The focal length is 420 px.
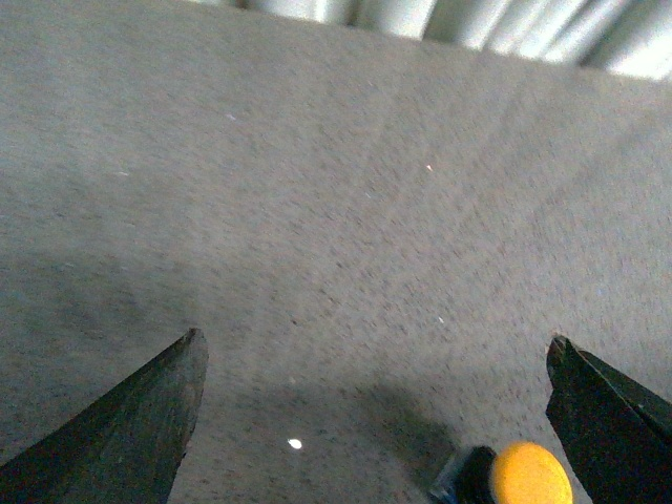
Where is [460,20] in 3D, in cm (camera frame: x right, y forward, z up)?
(15.0, 50.0, 28.6)

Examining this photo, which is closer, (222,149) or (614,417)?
(614,417)

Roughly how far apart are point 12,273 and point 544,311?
37.3 cm

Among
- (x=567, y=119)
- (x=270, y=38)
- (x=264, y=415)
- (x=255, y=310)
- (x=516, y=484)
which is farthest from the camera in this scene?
(x=567, y=119)

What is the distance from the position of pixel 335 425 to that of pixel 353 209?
0.555 ft

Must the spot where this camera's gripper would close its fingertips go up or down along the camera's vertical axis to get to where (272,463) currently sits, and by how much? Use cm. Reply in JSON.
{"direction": "down", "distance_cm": 9.2}

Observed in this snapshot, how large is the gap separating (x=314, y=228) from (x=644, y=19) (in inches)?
20.95

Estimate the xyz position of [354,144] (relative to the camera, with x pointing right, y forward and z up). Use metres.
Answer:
(0.017, 0.386, 0.105)

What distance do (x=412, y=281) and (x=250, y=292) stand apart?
0.120 meters

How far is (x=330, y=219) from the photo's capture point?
0.332 m

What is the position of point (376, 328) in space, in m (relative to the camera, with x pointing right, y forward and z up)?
(0.028, 0.290, -0.048)

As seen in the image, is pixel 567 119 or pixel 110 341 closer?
pixel 110 341

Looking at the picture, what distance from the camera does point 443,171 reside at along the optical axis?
15.50 inches

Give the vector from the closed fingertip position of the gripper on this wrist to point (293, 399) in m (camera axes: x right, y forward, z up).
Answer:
(-0.034, 0.150, -0.064)

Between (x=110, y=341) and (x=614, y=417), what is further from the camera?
(x=110, y=341)

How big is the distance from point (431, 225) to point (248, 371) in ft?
0.629

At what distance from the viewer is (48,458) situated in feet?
0.203

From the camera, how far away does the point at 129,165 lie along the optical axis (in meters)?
0.318

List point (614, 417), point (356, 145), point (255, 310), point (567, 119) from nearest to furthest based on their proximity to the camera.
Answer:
point (614, 417) < point (255, 310) < point (356, 145) < point (567, 119)

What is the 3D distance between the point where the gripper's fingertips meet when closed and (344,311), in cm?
19.0

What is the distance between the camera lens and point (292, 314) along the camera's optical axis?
0.923ft

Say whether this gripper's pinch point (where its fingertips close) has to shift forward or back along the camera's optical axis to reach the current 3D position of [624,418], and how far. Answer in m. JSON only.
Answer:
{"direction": "back", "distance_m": 0.025}

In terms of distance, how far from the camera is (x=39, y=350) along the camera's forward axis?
0.235 metres

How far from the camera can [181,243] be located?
11.49 inches

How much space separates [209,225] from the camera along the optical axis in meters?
0.305

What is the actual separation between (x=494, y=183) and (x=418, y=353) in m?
0.203

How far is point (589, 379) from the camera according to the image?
3.32 inches
